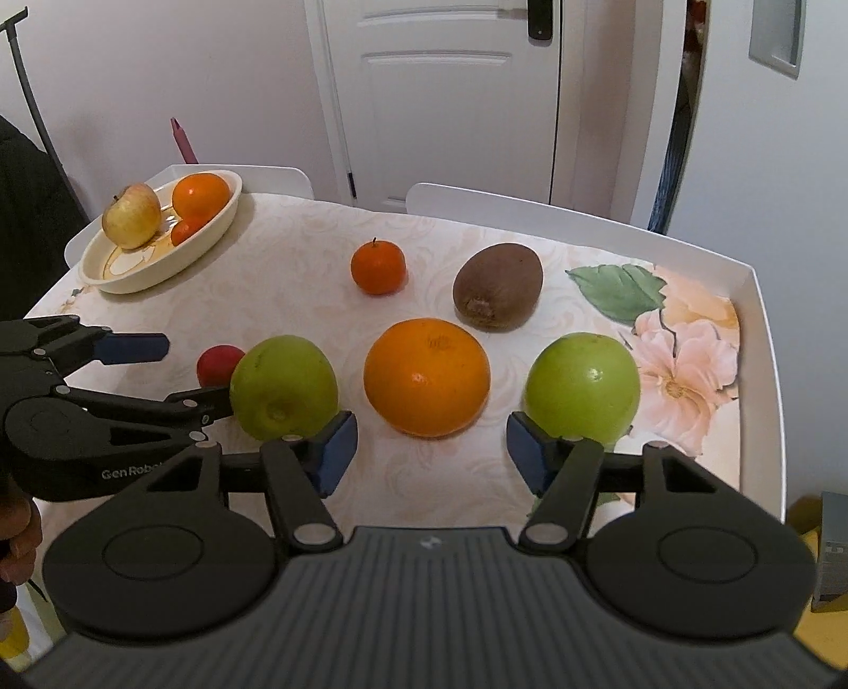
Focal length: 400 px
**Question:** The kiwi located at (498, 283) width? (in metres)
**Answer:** around 0.051 m

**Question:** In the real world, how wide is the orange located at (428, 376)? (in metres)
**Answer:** around 0.058 m

